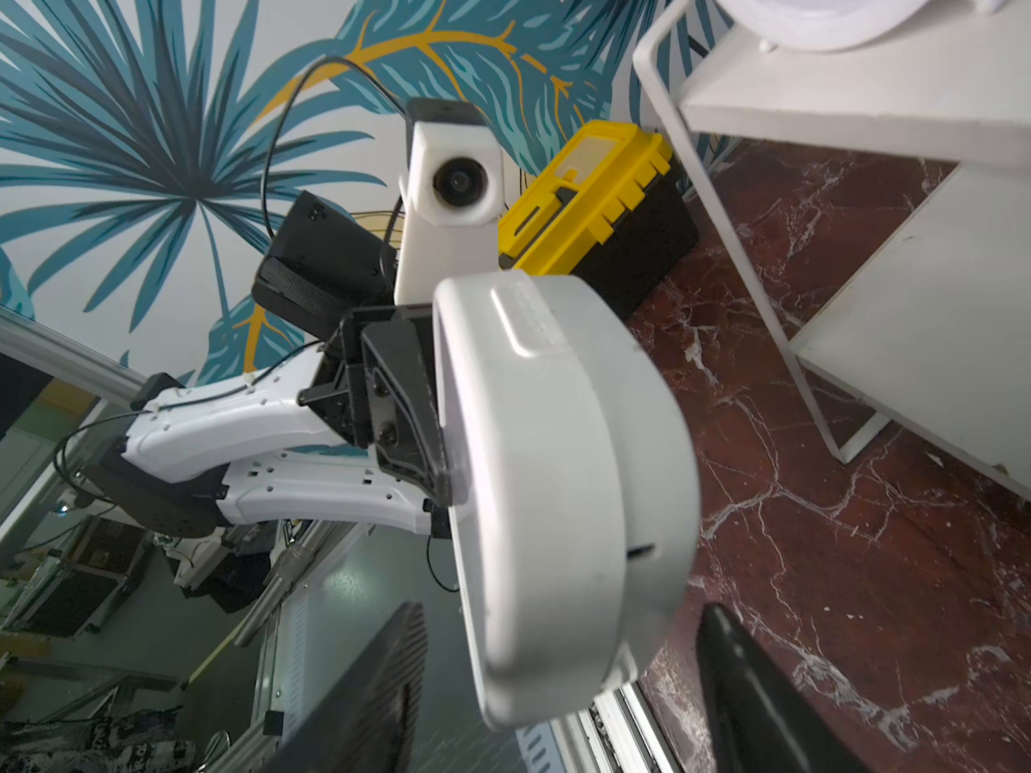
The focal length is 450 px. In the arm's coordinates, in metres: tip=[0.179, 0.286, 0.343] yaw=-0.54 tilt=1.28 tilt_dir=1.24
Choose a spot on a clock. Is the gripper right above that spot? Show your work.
Clock: at (565, 487)
Where the gripper would land: (846, 755)
Offset right in the image ≈ 0.023 m (measured in the arm's xy plane; from this camera angle, the point appears left of the landing spot)
Offset up in the image ≈ 0.008 m
Image right, in the arm's axes = (cos(yaw), sin(yaw)) = (cos(-0.54), sin(-0.54)) = (0.858, -0.514)
Image up, in the arm's axes = (-sin(yaw), cos(yaw)) = (0.514, 0.858)
Move = offset right × image right + offset up × image up = 0.023 × (0.858, -0.514) + 0.008 × (0.514, 0.858) = (0.024, -0.005) m
Target = tip + move = (0.179, 0.286) + (0.024, -0.005) = (0.203, 0.281) m
Length of the move = √(0.024² + (-0.005)²) = 0.025 m
Lined up (within 0.02 m)? 0.025 ≥ 0.02, so no
